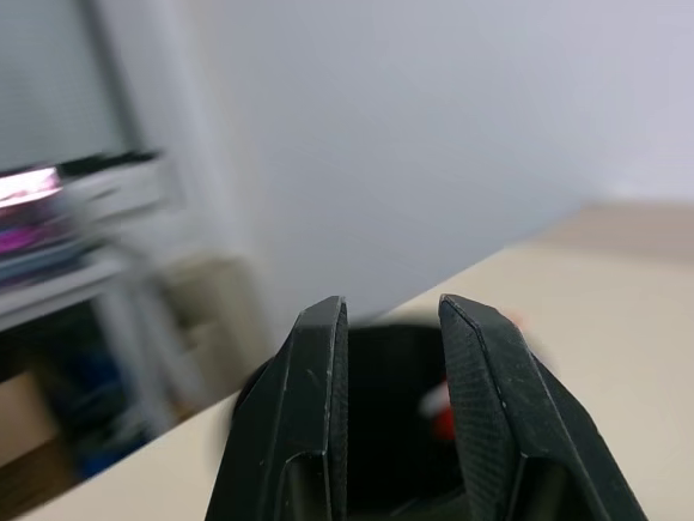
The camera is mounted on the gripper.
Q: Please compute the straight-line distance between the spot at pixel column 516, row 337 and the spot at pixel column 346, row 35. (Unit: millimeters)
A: 846 mm.
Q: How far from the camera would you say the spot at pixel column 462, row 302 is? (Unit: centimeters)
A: 9.4 cm.
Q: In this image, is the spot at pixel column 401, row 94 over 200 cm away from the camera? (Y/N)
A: N.
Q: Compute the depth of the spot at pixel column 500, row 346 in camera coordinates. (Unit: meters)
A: 0.073 m.
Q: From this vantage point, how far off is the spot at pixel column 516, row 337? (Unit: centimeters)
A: 7.6 cm.
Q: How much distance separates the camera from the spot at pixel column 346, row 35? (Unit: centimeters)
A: 81.9 cm.
